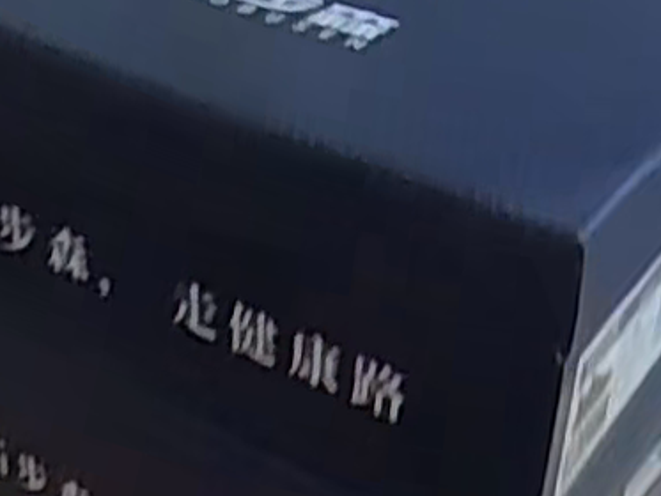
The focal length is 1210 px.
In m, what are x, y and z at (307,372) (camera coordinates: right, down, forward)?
(-0.006, 0.037, 0.359)

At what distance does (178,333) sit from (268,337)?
0.04 meters

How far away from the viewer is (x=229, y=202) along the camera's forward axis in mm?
344

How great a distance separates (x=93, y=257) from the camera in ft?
1.30

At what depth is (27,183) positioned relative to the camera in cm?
40.0

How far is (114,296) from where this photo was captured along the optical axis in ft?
1.31

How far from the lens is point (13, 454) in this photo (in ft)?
1.58

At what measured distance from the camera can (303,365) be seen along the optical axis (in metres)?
0.36

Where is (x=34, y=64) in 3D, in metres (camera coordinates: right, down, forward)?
(-0.086, -0.054, 0.367)

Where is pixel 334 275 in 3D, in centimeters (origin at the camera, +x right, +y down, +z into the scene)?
(0.1, 0.8, 33.8)

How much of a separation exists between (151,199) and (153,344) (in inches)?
2.16

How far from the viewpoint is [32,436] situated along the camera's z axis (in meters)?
0.47

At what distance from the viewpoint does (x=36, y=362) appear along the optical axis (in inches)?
17.35

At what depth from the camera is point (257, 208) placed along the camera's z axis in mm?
338
